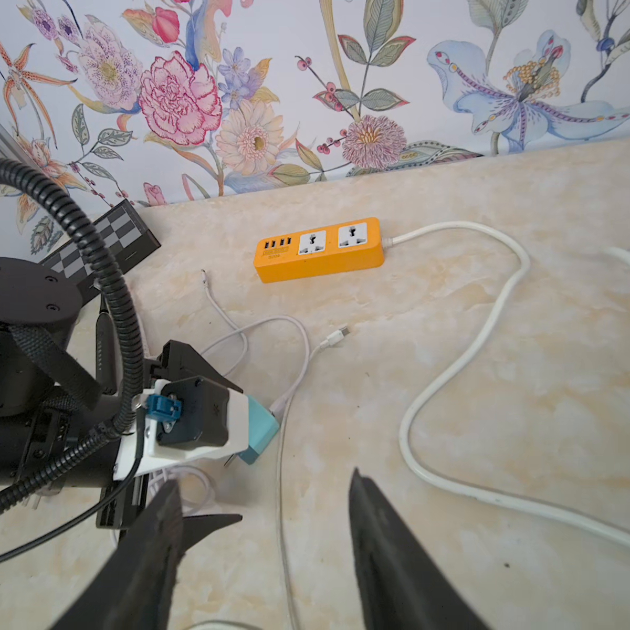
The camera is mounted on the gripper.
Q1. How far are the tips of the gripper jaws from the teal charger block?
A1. 23.8 centimeters

